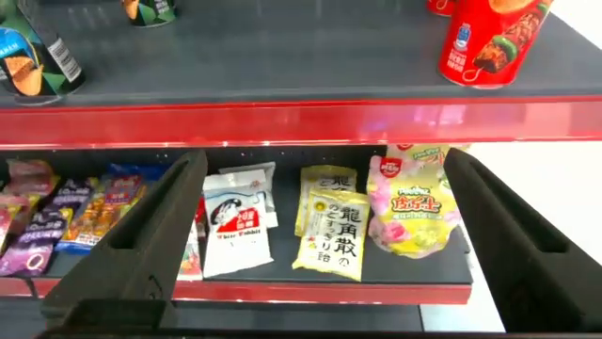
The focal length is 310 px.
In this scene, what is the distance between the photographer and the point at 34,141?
0.960 ft

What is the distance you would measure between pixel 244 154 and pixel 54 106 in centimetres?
48.8

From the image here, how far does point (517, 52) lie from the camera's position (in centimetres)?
23.9

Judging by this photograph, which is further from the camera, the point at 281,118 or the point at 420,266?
the point at 420,266

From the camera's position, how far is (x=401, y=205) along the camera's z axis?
1.787ft

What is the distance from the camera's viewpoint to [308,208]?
669mm

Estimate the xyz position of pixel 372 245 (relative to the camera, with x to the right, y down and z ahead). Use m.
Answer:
(0.156, 0.155, 0.638)

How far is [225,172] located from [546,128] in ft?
2.00

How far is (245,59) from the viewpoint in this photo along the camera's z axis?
323 millimetres

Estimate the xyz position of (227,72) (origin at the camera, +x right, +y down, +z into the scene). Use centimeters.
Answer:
(-7.0, -9.6, 30.5)

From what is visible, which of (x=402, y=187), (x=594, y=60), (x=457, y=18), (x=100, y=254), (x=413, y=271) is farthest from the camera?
(x=413, y=271)

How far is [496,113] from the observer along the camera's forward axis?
10.42 inches

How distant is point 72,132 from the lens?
286 millimetres

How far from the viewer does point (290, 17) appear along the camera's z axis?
0.40 metres

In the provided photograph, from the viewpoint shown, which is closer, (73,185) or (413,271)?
(413,271)

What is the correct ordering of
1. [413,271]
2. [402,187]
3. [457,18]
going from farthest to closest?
[413,271], [402,187], [457,18]

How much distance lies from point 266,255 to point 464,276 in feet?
1.27

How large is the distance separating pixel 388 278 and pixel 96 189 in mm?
690

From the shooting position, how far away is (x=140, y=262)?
0.07 metres

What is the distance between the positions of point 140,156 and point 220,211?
288 mm

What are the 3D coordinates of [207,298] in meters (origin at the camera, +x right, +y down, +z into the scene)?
(-0.181, 0.257, 0.622)

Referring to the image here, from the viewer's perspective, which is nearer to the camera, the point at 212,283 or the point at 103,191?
the point at 212,283

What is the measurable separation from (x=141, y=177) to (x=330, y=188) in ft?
1.49
